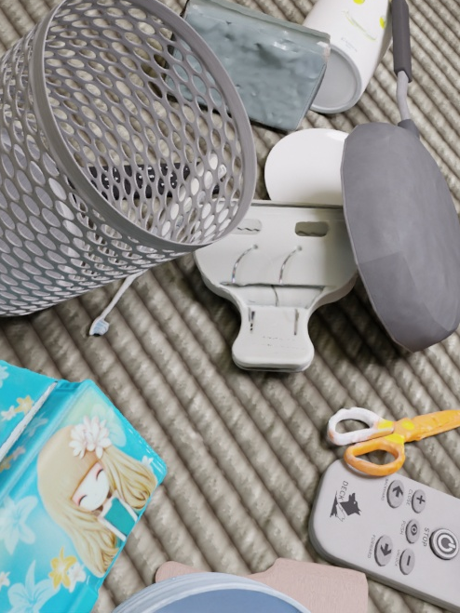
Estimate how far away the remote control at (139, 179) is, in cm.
68.6
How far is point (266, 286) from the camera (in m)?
0.571
